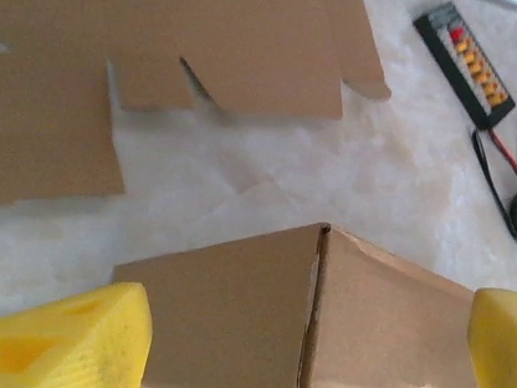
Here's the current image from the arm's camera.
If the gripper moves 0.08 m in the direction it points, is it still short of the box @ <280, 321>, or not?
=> no
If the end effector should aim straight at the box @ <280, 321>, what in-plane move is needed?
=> left 0.009 m / down 0.044 m
